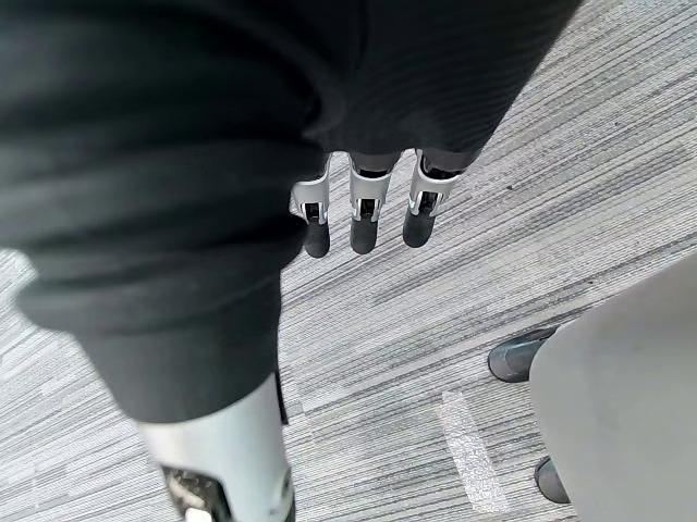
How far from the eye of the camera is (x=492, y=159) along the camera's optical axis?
57.6 centimetres

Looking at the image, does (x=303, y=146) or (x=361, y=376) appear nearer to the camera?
(x=303, y=146)

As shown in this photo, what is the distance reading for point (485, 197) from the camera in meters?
0.57

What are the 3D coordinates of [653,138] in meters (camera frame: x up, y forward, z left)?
(0.209, 0.500, -0.481)

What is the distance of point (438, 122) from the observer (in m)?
0.08

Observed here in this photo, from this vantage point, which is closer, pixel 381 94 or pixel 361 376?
pixel 381 94

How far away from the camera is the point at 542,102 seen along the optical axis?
1.836 ft

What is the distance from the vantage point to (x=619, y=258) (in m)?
0.50

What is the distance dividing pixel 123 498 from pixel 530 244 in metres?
1.04

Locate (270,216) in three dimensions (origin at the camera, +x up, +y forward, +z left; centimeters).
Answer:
(1.0, 5.8, 1.2)

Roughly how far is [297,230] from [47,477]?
1.28m

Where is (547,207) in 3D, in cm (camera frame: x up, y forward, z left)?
(11.0, 53.9, -33.7)

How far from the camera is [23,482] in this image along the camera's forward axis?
0.93 metres

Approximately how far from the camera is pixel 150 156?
0.04m

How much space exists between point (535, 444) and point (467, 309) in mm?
228

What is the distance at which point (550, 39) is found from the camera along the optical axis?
62 mm

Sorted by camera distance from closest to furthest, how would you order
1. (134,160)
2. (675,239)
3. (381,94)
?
(134,160) → (381,94) → (675,239)

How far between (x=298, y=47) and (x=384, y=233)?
0.59 metres

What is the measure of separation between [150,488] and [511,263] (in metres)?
0.90

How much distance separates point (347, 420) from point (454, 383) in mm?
208

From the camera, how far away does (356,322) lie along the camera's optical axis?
0.63 meters

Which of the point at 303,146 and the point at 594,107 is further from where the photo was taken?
the point at 594,107

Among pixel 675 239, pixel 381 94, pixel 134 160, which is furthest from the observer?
pixel 675 239
